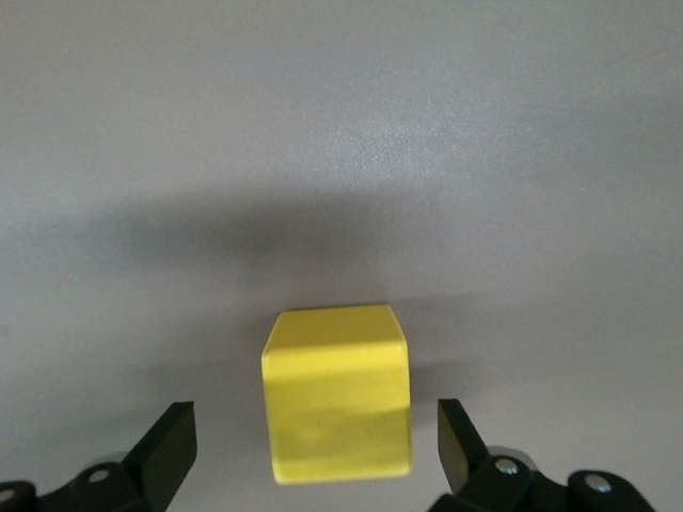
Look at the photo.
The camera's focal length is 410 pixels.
required jaw opening for the yellow block: 5 cm
